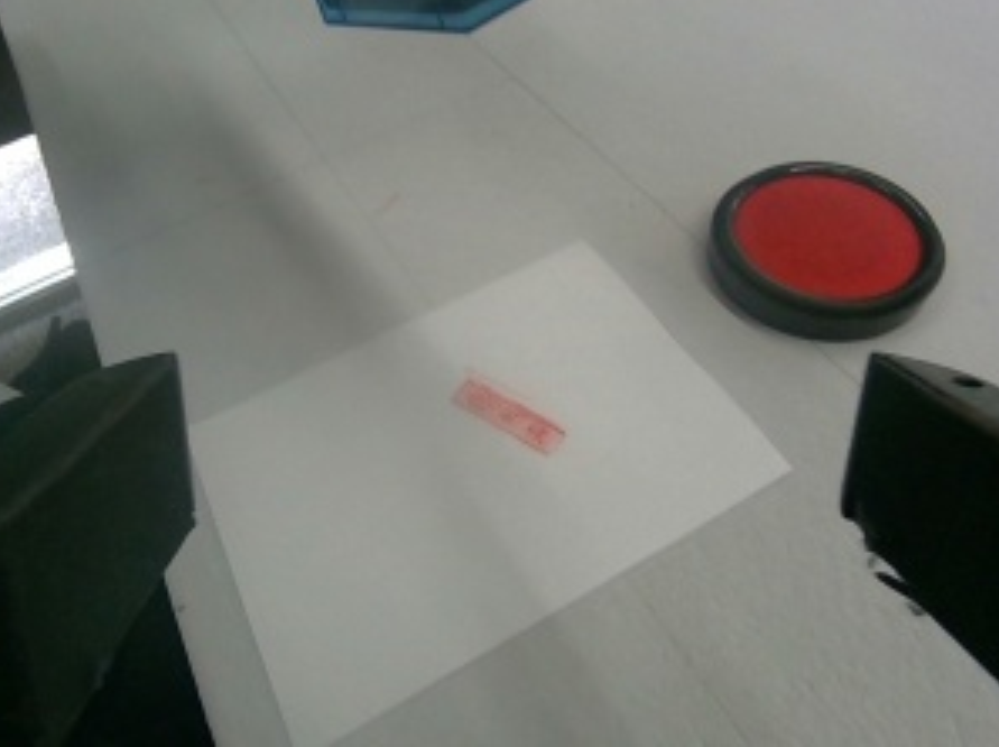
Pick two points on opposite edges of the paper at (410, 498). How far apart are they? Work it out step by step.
Actual size ≈ 14.6 cm
Endpoints: (244, 596), (673, 344)
Apparent size = √((673 - 244)² + (596 - 344)²) = 498 px
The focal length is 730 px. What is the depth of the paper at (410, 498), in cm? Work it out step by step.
Distance = focal length × actual size / apparent size = 730 × 14.6 / 498 = 21.4 cm
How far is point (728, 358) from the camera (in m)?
0.223
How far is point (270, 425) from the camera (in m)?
0.229
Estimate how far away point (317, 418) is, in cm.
22.8
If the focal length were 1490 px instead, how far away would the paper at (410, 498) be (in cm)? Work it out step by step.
Distance = focal length × actual size / apparent size = 1490 × 14.6 / 498 = 43.7 cm
